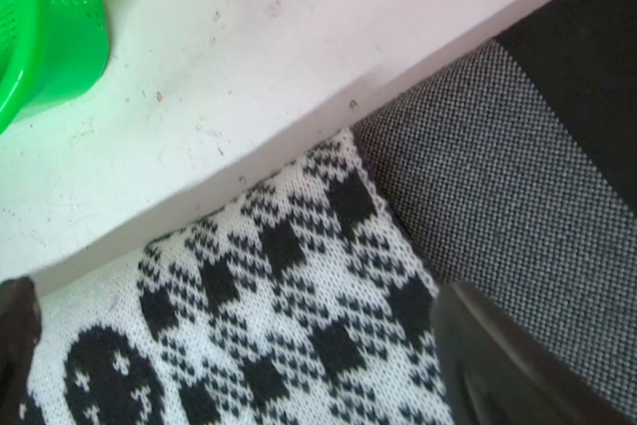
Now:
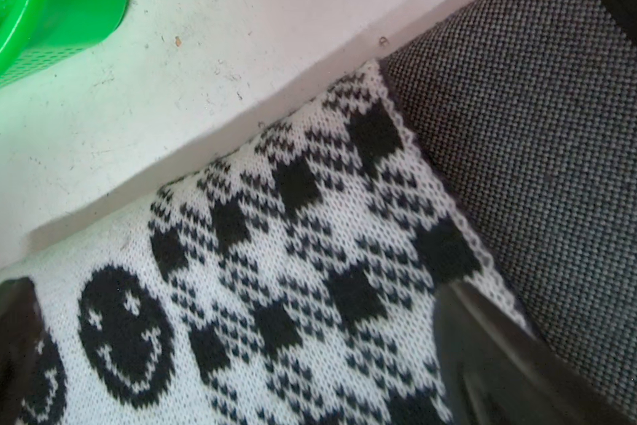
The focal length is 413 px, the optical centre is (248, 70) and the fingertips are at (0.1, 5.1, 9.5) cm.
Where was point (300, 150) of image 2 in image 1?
[284, 213]
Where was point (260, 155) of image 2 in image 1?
[246, 216]
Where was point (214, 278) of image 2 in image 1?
[204, 336]
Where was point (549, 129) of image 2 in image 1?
[496, 192]
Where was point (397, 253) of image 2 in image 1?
[374, 309]
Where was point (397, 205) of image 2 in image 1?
[372, 265]
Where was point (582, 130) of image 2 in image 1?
[522, 193]
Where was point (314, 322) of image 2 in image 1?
[300, 375]
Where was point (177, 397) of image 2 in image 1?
out of view
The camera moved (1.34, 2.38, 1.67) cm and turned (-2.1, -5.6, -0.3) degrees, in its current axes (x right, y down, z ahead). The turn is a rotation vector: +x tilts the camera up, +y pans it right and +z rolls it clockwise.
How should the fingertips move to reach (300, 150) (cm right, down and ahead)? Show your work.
Match in image 1: (284, 213)
Lens distortion: small, but non-square pixels can throw off triangulation
Estimated depth: about 17.8 cm
Right of the camera: about 2.3 cm
Down from the camera: about 3.2 cm
Offset = (right, down, depth) - fingertips = (2.3, 3.2, 17.8) - (0.1, 5.1, 9.5) = (2.2, -1.9, 8.3) cm
Would the fingertips close on that exact spot? no
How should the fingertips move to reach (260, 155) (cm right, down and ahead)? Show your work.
Match in image 1: (246, 216)
Lens distortion: small, but non-square pixels can throw off triangulation
Estimated depth: about 19.1 cm
Right of the camera: about 0.5 cm
Down from the camera: about 3.6 cm
Offset = (right, down, depth) - fingertips = (0.5, 3.6, 19.1) - (0.1, 5.1, 9.5) = (0.4, -1.5, 9.6) cm
Would the fingertips close on that exact spot? no
